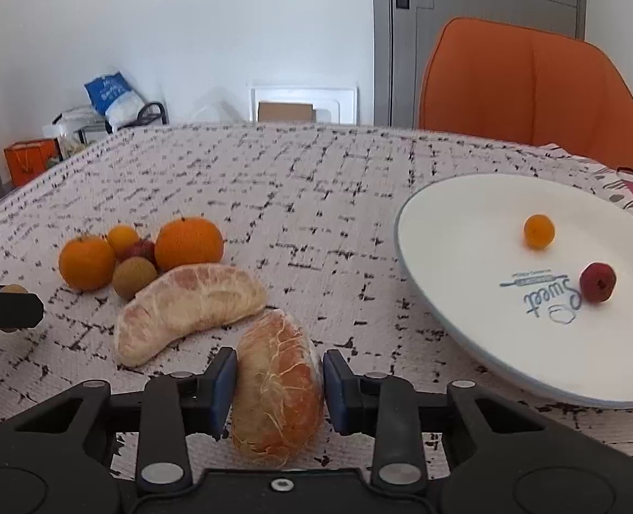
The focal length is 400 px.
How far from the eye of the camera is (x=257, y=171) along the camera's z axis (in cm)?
36.7

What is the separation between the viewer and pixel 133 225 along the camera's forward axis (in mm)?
294

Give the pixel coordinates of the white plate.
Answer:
[461,249]

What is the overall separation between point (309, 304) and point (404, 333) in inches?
2.19

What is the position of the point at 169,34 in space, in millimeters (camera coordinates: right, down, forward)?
(-666, -1046, 1598)

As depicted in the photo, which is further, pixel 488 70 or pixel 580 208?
pixel 488 70

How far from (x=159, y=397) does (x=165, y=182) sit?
0.32 meters

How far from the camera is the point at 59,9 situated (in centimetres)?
154.6

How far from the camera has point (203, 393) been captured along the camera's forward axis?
9.3cm

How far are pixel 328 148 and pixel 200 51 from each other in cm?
156.2

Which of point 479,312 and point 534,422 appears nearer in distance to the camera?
point 534,422

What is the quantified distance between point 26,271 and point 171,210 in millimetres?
129

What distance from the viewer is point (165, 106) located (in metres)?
1.81

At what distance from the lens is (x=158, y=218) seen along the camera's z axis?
30.2cm

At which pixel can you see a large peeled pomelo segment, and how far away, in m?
(190, 306), 0.206 m

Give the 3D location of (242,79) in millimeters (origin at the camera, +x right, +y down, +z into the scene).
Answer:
(-319, -799, 1673)

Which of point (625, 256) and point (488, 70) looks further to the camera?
point (488, 70)

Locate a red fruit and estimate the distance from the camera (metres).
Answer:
[598,282], 0.200 metres

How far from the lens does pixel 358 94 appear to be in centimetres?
161.1

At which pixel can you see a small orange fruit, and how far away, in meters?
[538,231], 0.250 meters

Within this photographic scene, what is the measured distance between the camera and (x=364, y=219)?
29.8 cm
